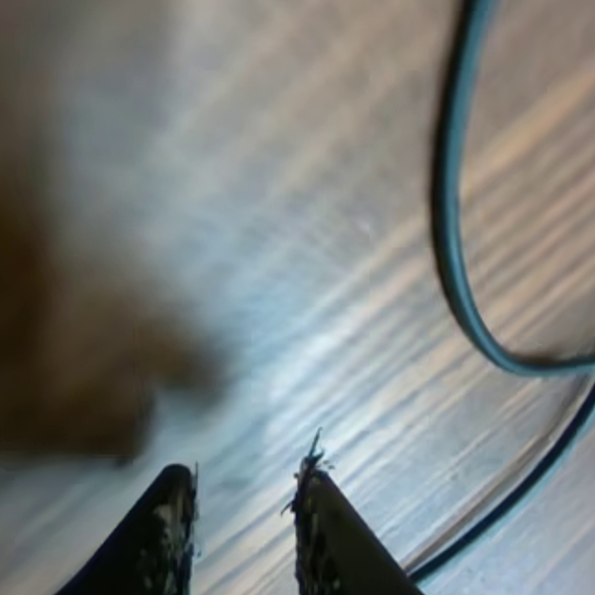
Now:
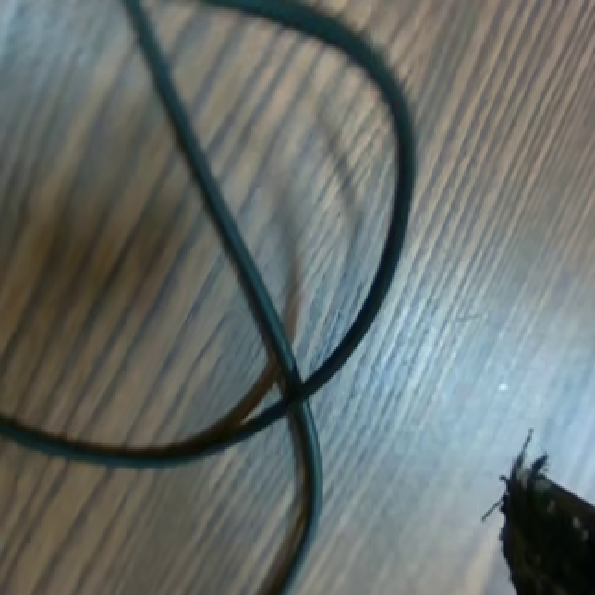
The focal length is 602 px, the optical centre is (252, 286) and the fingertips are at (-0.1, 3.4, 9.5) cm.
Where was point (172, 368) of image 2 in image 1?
[570, 274]
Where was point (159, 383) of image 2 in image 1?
[554, 283]
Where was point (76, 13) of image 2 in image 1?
out of view
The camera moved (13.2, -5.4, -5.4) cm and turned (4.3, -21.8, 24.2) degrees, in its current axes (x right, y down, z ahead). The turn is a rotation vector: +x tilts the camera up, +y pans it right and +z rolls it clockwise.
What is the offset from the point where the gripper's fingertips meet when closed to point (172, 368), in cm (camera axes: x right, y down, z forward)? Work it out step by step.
In image 1: (570, 274)
Lens distortion: small
Corrected for the turn = (570, 274) rotated by (-4.3, 21.8, -24.2) degrees = (906, 90)
Parallax in x = 906 - 172 = 734 px
Pixels from centre = 906 - 252 = 654 px
Depth = (focal length × move right - pixels from centre × move ahead) / parallax = (602 × 13.2 - 654 × (-5.4)) / 734 = (7946.4 - (-3531.6)) / 734 = 11478 / 734 = 15.6 cm
Right of the camera = (x - centre x) × depth / focal length = (172 - 252) × 15.6 / 602 = -2.1 cm
Down from the camera = (y - centre y) × depth / focal length = (368 - 286) × 15.6 / 602 = 2.1 cm
Offset = (right, down, depth) - fingertips = (-2.1, 2.1, 15.6) - (-0.1, 3.4, 9.5) = (-2.0, -1.3, 6.1) cm
Is that point where the fingertips would close? no
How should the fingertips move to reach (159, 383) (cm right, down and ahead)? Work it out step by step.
In image 1: (554, 283)
Lens distortion: small
Corrected for the turn = (554, 283) rotated by (-4.3, 21.8, -24.2) degrees = (887, 111)
Parallax in x = 887 - 159 = 728 px
Pixels from centre = 887 - 252 = 635 px
Depth = (focal length × move right - pixels from centre × move ahead) / parallax = (602 × 13.2 - 635 × (-5.4)) / 728 = (7946.4 - (-3429)) / 728 = 11375.4 / 728 = 15.6 cm
Right of the camera = (x - centre x) × depth / focal length = (159 - 252) × 15.6 / 602 = -2.4 cm
Down from the camera = (y - centre y) × depth / focal length = (383 - 286) × 15.6 / 602 = 2.5 cm
Offset = (right, down, depth) - fingertips = (-2.4, 2.5, 15.6) - (-0.1, 3.4, 9.5) = (-2.3, -0.9, 6.1) cm
Is that point where the fingertips would close? no
